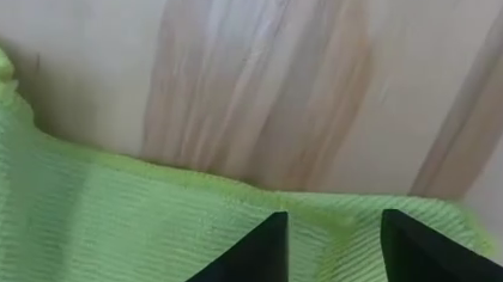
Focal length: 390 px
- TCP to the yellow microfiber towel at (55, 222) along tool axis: 1.3 cm
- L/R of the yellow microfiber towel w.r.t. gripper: left
